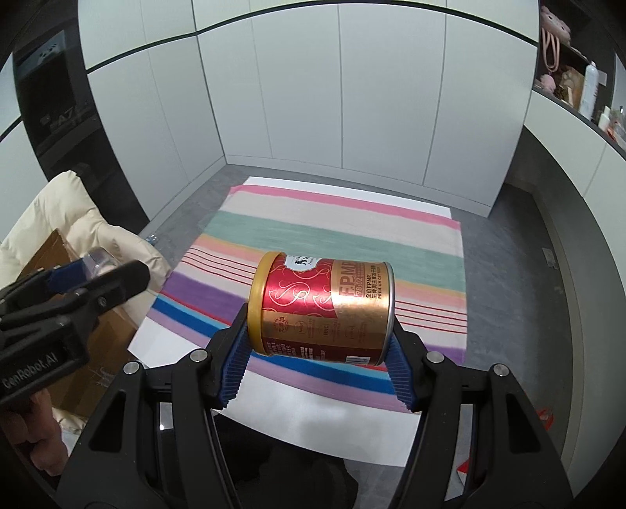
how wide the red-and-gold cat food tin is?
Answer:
6.2 centimetres
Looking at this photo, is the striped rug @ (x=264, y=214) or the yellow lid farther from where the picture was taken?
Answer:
The striped rug
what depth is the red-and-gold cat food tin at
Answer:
9.7 centimetres
